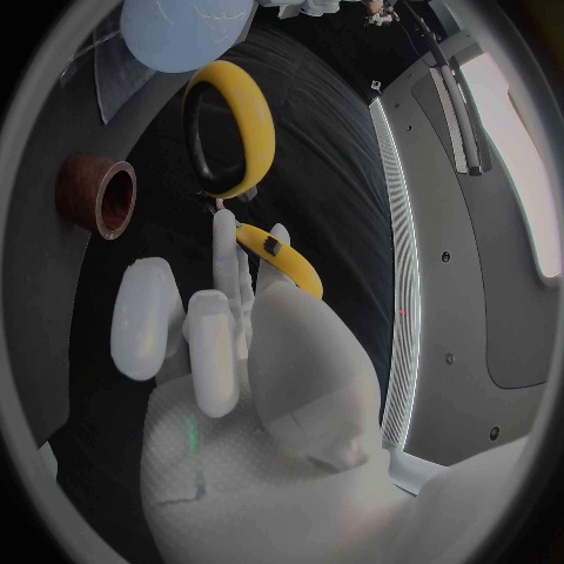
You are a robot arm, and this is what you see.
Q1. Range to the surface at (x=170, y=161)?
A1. approx. 542mm

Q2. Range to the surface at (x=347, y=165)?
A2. approx. 1120mm

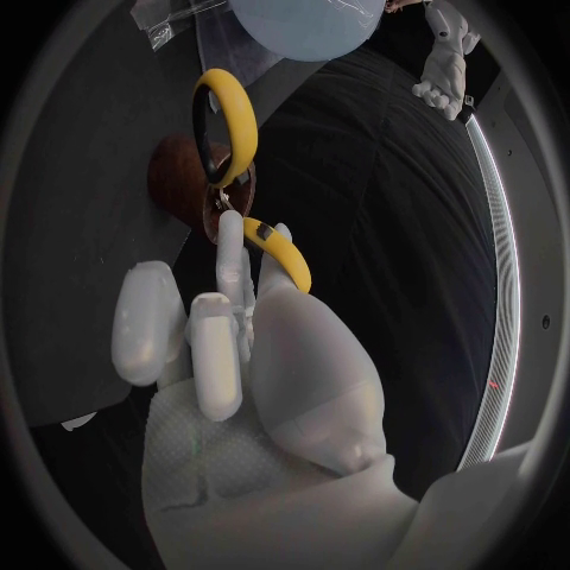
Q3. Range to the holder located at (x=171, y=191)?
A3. approx. 130mm

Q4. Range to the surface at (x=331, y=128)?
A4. approx. 709mm

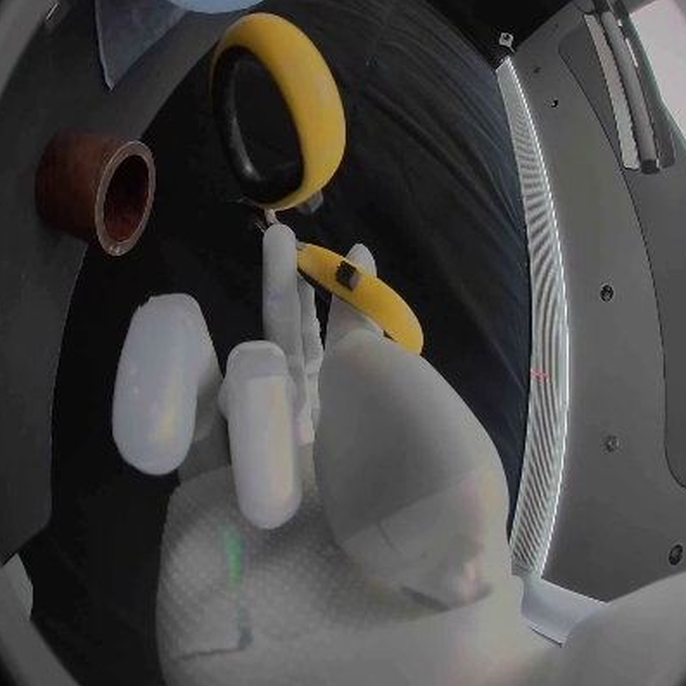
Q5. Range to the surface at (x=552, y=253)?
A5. approx. 1048mm

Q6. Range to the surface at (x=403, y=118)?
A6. approx. 874mm

